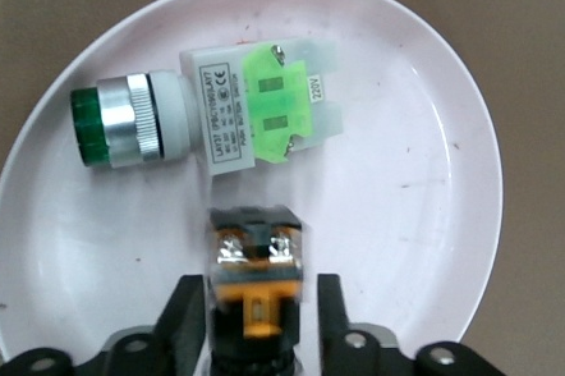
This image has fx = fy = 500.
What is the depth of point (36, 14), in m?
0.152
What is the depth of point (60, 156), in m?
0.154
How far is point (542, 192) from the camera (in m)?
0.236
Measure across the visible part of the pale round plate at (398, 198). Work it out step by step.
Actual span ≈ 18.1 cm
Edge pixels: (12, 150), (501, 202)
Span in the image = √((501 - 12)² + (202 - 150)²) = 492 px
